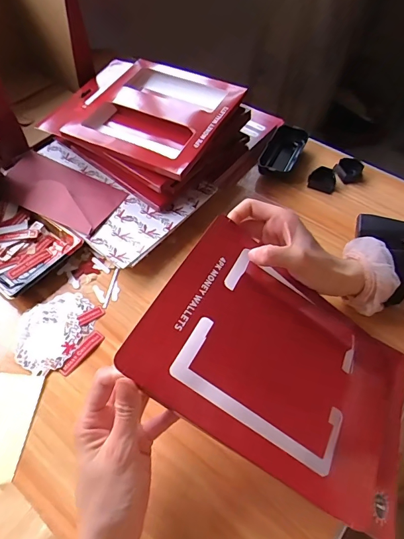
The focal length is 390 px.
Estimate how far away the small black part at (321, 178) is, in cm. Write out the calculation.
Opposite edges: (307, 180), (336, 180)
True size ~ 4.3 cm
Size in the image = 336 - 307 = 29 px
Depth = focal length * true size / size in the image = 390 * 4.3 / 29 = 57.8 cm
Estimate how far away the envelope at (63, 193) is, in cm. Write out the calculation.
Opposite edges: (7, 171), (109, 216)
True size ~ 15.5 cm
Size in the image = sqrt((109 - 7)**2 + (216 - 171)**2) = 111 px
Depth = focal length * true size / size in the image = 390 * 15.5 / 111 = 54.5 cm
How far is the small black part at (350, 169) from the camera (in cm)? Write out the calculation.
Opposite edges: (333, 169), (363, 169)
True size ~ 4.6 cm
Size in the image = 363 - 333 = 30 px
Depth = focal length * true size / size in the image = 390 * 4.6 / 30 = 59.8 cm
